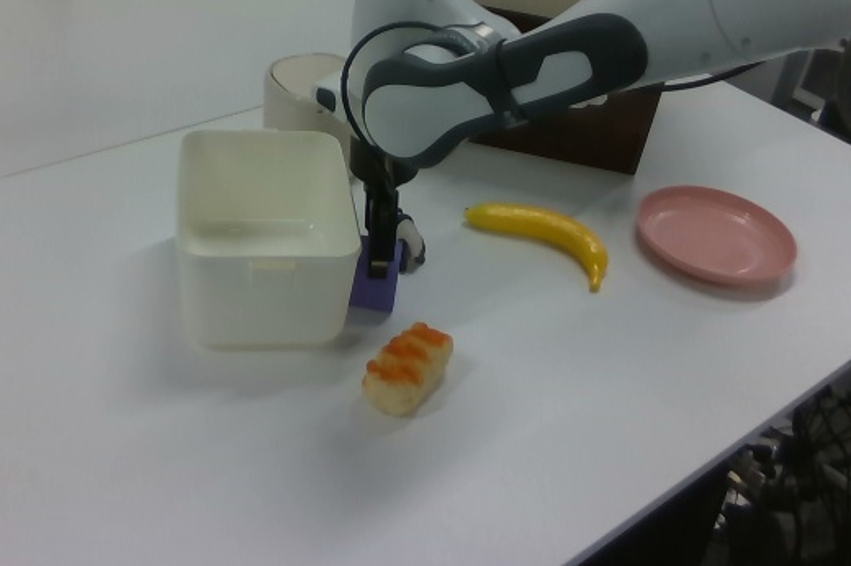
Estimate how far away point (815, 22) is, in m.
0.656
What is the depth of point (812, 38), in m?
0.672
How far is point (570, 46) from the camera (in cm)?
72.8
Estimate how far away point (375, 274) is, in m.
1.066
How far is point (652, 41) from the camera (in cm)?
71.1
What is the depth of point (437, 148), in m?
0.827
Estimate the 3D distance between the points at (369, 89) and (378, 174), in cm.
18.2
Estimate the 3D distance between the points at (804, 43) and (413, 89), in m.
0.289
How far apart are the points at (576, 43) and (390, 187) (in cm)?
33.6
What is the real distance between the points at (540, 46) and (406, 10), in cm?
18.6
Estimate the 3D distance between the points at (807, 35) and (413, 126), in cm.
29.9
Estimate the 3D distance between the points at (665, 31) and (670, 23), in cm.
0.7
